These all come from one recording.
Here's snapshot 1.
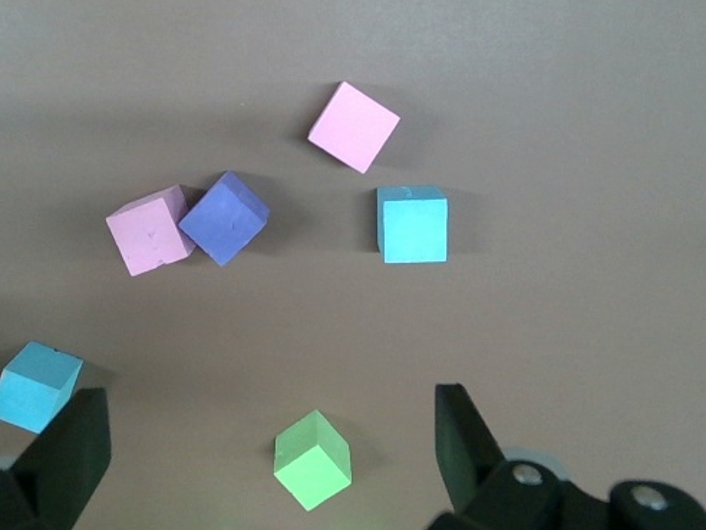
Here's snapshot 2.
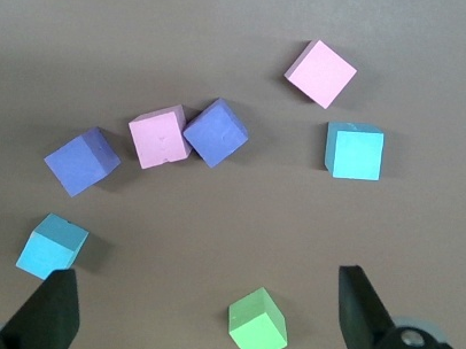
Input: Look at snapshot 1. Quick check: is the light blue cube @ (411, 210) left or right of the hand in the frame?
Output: right
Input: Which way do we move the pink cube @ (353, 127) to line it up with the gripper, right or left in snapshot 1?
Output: left
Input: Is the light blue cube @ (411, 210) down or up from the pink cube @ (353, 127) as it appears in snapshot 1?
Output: down
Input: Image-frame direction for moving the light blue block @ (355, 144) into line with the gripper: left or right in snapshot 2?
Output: left
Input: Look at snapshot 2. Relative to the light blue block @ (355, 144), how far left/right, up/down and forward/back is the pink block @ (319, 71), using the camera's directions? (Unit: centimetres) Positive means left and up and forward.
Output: +4.8, +8.8, -1.9
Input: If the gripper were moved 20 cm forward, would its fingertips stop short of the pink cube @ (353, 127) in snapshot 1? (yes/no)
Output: Yes
